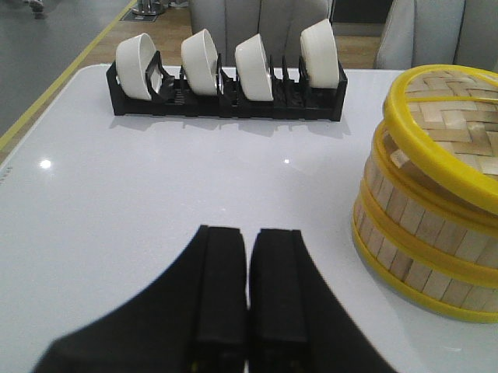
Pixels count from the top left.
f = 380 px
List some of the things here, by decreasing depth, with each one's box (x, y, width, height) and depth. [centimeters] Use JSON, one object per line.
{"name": "gray chair", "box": [190, 0, 145, 67], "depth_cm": 131.5}
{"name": "gray chair", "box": [374, 0, 124, 71], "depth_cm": 99.1}
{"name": "black dish rack", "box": [107, 51, 240, 70], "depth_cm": 68.7}
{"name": "white cup", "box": [181, 29, 37, 67], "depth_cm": 63.9}
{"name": "white cup", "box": [115, 33, 47, 67], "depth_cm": 62.8}
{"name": "white cup", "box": [235, 34, 38, 67], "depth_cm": 62.6}
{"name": "white cup", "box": [300, 19, 39, 70], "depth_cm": 62.6}
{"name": "round bamboo steamer basket", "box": [352, 65, 146, 257], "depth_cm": 34.2}

